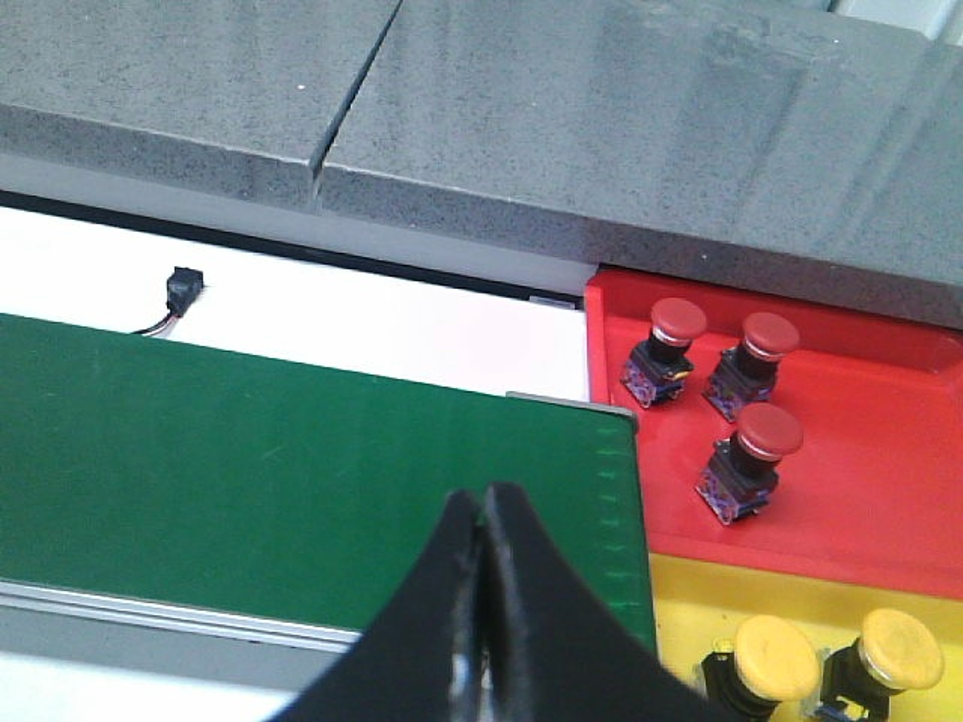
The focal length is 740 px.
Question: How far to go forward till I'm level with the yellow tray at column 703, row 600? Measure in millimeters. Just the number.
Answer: 249

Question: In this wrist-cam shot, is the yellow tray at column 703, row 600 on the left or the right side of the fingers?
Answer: right

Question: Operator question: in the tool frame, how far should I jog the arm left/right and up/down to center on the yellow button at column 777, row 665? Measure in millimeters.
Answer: right 127, then down 176

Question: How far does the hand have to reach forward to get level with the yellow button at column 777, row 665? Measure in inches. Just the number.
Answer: 6

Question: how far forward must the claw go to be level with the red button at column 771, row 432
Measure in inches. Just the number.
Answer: 11

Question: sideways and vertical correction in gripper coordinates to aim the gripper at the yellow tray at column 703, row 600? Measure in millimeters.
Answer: right 124, then down 215

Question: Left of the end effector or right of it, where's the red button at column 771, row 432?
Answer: right

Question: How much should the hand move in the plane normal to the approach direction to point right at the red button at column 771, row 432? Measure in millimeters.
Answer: right 164, then down 127

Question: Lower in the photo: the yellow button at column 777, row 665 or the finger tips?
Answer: the yellow button at column 777, row 665

